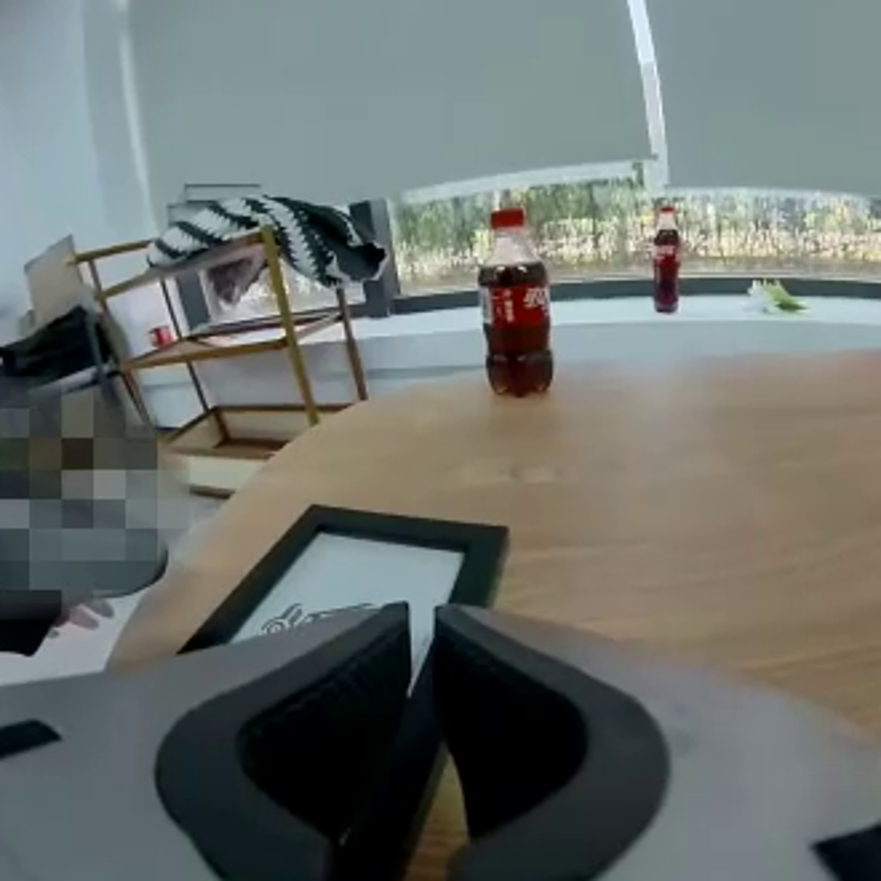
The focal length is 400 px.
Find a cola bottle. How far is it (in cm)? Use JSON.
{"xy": [513, 273], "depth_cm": 31.3}
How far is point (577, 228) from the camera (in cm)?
109.6
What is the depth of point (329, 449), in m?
0.325
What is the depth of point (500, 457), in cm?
27.5
